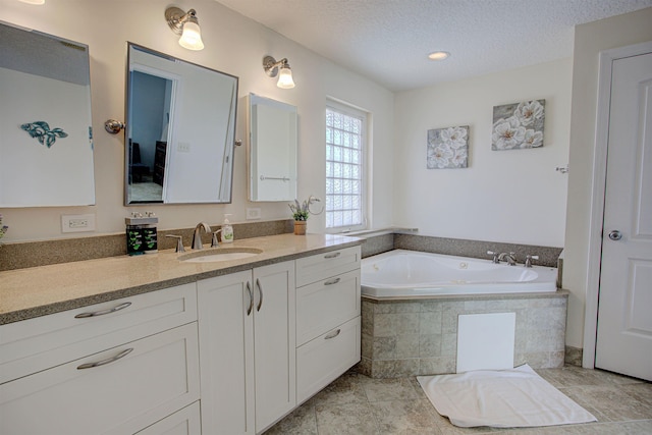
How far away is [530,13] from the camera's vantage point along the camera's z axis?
2117 mm

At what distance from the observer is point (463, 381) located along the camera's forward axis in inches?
86.4

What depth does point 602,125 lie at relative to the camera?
89.0 inches

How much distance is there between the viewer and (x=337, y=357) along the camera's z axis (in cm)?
207

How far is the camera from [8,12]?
1.26 metres

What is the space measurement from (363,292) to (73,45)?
6.76 ft

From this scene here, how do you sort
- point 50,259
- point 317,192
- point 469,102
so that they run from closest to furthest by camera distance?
1. point 50,259
2. point 317,192
3. point 469,102

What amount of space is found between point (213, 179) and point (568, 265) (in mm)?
2609

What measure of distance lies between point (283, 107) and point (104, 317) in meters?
1.84

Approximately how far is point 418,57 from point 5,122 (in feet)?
9.00

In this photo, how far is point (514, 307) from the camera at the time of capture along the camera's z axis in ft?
7.73

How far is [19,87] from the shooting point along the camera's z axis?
127cm

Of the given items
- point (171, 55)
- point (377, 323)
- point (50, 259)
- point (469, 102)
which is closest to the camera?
point (50, 259)

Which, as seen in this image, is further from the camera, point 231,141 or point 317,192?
point 317,192

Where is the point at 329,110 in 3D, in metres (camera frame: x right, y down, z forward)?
(0.03, -1.00, 3.06)

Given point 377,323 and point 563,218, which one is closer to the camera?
point 377,323

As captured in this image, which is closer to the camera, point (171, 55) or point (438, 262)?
point (171, 55)

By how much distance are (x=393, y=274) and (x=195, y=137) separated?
91.0 inches

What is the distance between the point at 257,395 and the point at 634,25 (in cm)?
322

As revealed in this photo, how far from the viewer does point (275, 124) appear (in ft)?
7.77

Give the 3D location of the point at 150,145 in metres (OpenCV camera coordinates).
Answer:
(-0.91, -0.38, 1.70)

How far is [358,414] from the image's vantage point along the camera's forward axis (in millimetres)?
1890

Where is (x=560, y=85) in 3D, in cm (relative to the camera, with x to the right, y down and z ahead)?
(205, -116, 286)
